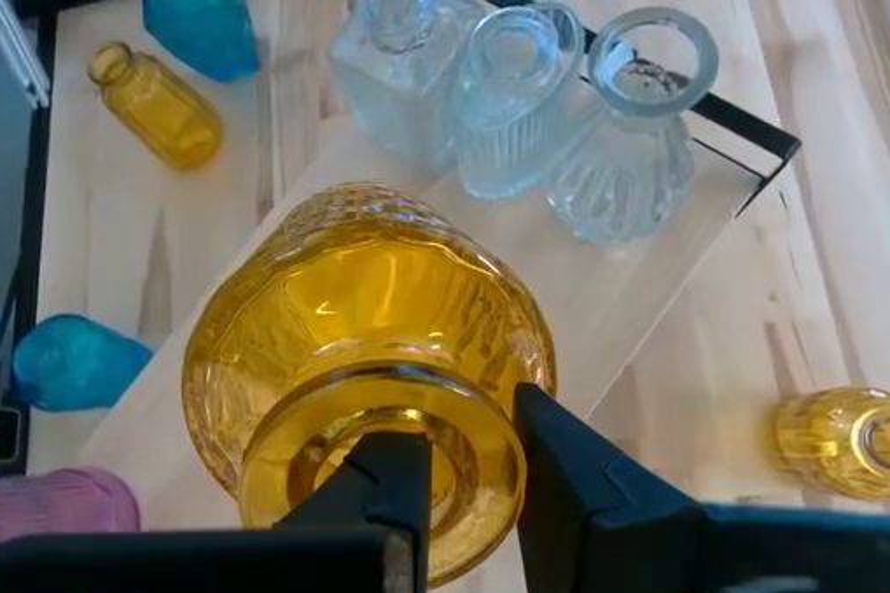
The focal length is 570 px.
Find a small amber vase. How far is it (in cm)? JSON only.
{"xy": [165, 112], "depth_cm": 44.7}
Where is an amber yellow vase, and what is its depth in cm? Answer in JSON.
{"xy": [371, 331], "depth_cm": 9.9}
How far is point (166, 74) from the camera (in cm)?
43.8
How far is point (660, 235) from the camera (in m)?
0.27
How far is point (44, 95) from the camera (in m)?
0.55
